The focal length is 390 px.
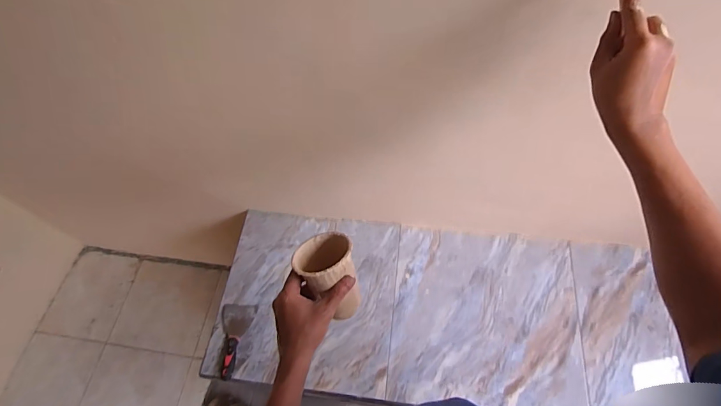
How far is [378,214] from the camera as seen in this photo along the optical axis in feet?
4.175

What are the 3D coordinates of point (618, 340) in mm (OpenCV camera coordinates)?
(670, 357, 1022)

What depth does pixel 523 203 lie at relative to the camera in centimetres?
117.4

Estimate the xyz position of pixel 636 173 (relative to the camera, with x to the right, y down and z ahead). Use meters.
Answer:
(0.306, -0.033, 0.437)

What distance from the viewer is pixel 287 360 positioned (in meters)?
0.514

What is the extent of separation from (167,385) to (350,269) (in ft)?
4.742

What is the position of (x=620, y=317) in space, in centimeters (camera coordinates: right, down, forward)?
(69.2, 30.5, 104.8)

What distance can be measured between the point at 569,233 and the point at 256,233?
3.121 feet

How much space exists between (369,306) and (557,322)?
510mm

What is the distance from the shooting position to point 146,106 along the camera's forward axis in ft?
5.560

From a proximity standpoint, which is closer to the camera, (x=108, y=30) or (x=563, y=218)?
(x=563, y=218)

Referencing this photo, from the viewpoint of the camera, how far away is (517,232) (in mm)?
1183

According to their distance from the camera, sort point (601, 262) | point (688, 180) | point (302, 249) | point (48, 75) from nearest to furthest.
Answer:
point (688, 180) → point (302, 249) → point (601, 262) → point (48, 75)

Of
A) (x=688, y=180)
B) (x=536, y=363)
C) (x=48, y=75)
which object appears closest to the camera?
(x=688, y=180)

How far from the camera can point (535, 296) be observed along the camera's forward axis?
1102 mm

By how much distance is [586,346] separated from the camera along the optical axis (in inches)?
40.47

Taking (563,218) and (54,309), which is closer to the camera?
(563,218)

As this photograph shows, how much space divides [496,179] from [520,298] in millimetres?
346

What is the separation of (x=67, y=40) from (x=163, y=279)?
1026 mm

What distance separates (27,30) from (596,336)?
2009mm

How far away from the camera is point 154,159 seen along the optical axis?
73.55 inches

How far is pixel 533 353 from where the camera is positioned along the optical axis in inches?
40.37

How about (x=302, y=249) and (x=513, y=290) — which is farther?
(x=513, y=290)
